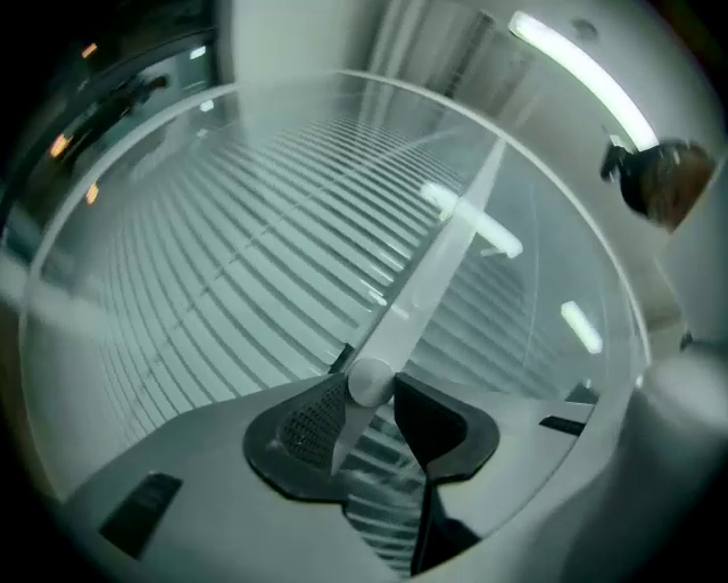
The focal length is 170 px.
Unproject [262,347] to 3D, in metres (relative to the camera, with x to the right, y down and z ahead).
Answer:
(-0.094, 0.052, 0.137)

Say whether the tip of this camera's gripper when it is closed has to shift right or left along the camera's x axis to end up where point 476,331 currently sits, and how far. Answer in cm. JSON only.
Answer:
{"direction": "right", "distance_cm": 12.7}

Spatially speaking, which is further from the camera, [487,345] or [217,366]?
[487,345]

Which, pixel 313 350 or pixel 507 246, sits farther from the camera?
pixel 507 246

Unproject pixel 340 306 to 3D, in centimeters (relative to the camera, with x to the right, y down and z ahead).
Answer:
(-2.4, 1.6, 16.1)

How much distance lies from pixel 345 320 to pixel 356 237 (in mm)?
99

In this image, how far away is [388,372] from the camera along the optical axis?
0.096 meters

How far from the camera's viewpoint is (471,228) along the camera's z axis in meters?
0.195

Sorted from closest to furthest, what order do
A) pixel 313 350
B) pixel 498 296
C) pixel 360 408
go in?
pixel 360 408 → pixel 313 350 → pixel 498 296

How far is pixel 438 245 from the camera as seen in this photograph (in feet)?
0.567

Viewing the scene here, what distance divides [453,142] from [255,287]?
1.996ft

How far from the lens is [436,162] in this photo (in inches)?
11.92

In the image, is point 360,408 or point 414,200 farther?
point 414,200

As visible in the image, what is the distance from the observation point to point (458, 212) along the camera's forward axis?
0.672ft

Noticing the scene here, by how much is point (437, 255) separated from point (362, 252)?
0.081m

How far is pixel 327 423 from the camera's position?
7.4 centimetres

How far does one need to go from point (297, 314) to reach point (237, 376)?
8.1cm

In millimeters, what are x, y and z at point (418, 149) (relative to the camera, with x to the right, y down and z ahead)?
(118, -319, 317)

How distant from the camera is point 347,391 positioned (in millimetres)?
91

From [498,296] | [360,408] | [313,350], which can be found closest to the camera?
[360,408]

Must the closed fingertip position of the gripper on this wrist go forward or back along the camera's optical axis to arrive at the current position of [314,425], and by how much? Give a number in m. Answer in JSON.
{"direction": "back", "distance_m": 0.042}

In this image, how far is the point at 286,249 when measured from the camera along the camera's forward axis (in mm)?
179

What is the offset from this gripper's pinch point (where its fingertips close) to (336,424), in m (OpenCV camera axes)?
(-0.024, 0.020, -0.030)

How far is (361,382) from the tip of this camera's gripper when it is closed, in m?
0.020

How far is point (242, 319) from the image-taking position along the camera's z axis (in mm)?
143

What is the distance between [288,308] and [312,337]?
0.037 m

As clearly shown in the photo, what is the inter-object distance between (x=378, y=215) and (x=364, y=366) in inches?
7.32
